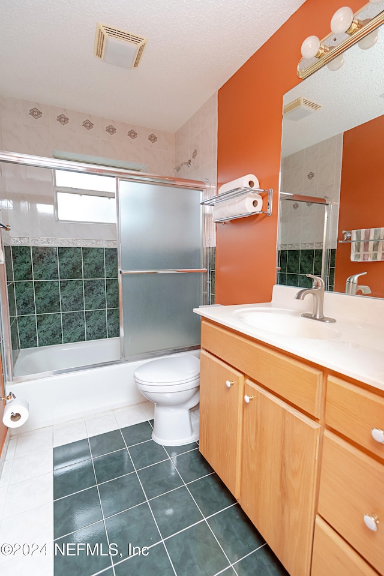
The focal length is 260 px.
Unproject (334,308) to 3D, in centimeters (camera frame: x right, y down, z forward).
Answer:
(64, 9, 118)

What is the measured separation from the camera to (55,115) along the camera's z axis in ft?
7.43

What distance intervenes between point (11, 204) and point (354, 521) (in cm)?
276

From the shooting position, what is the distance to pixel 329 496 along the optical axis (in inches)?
27.1

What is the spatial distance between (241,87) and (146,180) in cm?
88

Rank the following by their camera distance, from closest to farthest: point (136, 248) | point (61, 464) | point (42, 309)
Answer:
1. point (61, 464)
2. point (136, 248)
3. point (42, 309)

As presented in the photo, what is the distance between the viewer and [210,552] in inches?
39.9

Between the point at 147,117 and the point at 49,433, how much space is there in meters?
2.66

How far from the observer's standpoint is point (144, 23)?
1432 millimetres

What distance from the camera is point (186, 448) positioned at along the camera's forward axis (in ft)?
5.13

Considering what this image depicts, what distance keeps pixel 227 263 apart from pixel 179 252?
0.39 meters

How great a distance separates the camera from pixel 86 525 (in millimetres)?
1107

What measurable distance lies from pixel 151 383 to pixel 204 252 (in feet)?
3.80

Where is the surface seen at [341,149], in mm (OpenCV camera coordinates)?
(651, -604, 1150)

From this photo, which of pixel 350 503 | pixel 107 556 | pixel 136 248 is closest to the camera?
pixel 350 503

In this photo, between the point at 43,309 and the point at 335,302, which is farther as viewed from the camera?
the point at 43,309

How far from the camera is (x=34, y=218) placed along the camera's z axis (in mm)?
2289

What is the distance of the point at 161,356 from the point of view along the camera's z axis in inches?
82.9

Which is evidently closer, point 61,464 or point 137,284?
point 61,464

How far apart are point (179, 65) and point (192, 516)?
100 inches

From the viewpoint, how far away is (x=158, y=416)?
1.63 meters

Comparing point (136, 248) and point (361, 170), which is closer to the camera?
point (361, 170)

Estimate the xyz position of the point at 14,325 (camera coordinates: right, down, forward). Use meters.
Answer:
(-1.41, 0.30, 2.10)
